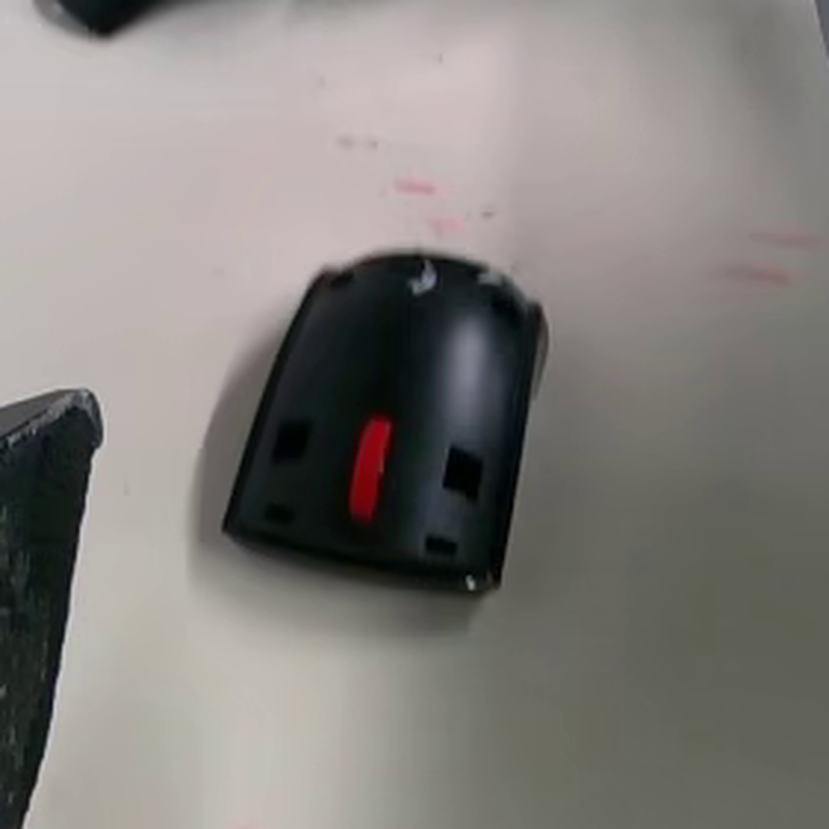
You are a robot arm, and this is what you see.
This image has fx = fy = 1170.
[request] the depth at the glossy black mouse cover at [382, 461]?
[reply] It's roughly 22.9 centimeters from the lens.
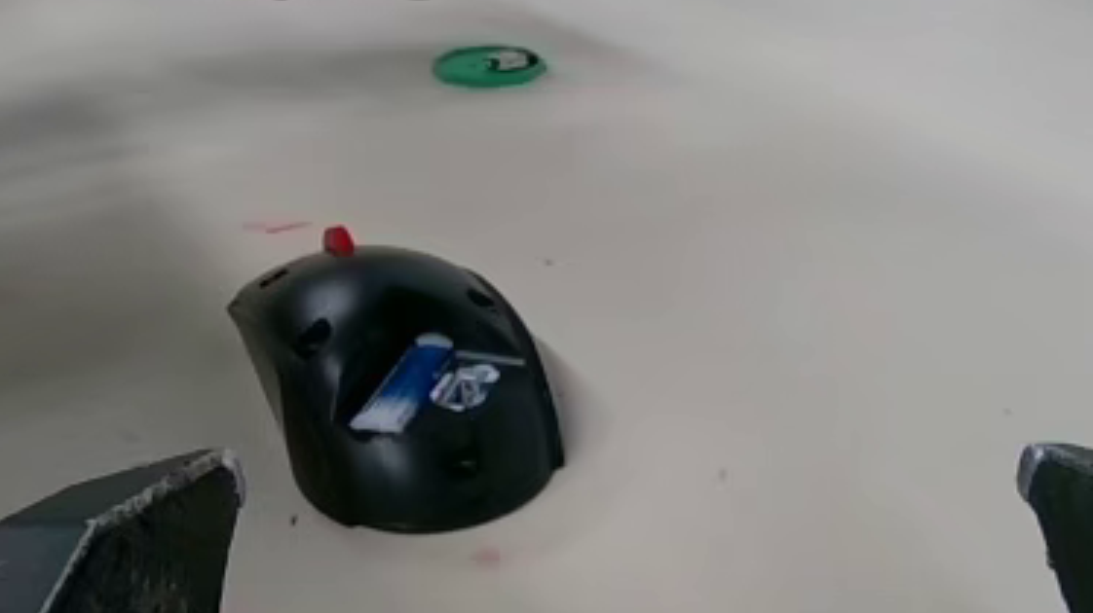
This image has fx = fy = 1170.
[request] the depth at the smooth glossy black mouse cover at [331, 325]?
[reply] It's roughly 25.1 centimeters from the lens.
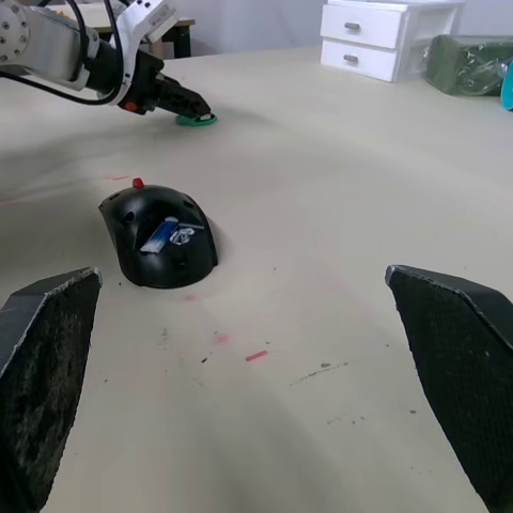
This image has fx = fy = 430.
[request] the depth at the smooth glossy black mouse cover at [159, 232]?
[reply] It's roughly 24.9 centimeters from the lens.
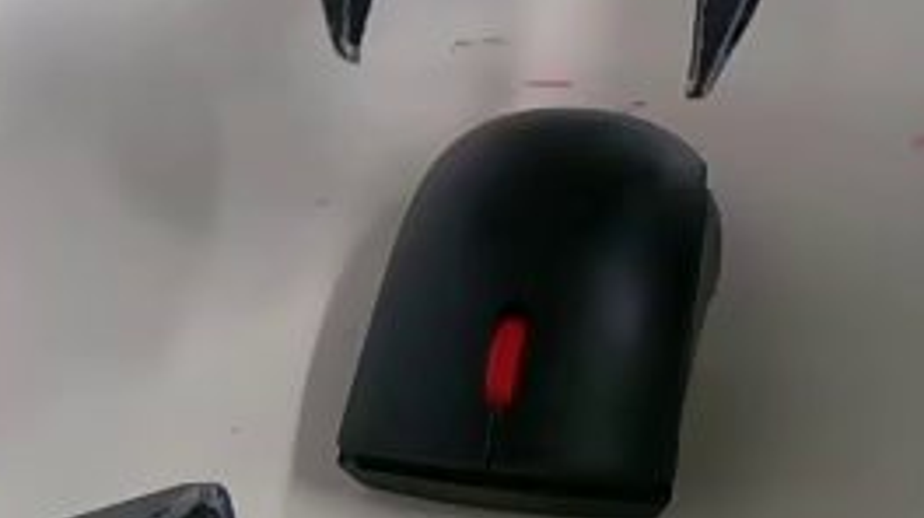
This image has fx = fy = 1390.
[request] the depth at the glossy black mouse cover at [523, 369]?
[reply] It's roughly 23.4 centimeters from the lens.
